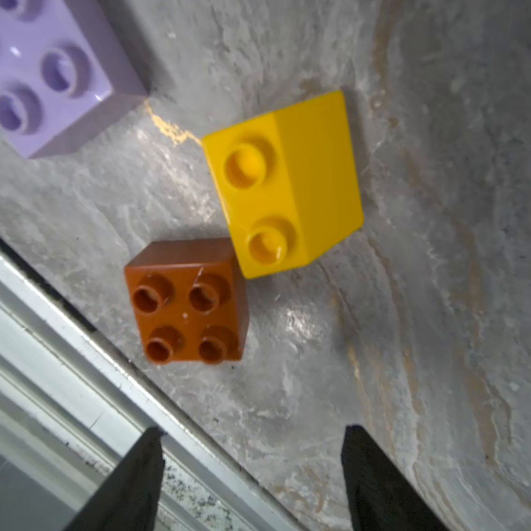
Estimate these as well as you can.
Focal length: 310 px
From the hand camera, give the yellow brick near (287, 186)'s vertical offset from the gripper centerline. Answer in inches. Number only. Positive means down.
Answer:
-2.8
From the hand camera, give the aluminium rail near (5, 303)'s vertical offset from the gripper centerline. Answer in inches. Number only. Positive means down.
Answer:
-0.9
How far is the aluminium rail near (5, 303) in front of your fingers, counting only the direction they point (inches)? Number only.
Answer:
1.5
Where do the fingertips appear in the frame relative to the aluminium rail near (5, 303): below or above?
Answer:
below
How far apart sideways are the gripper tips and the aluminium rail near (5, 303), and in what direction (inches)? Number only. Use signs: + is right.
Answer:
-3.8
